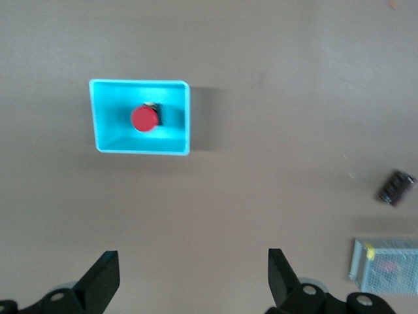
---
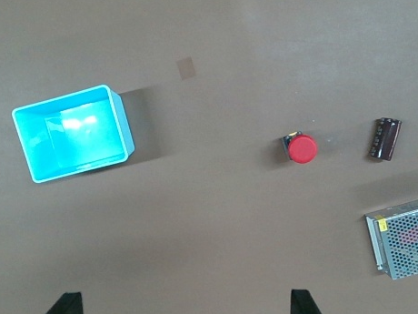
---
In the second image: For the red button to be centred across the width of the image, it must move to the left.
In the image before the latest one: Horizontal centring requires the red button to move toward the right.
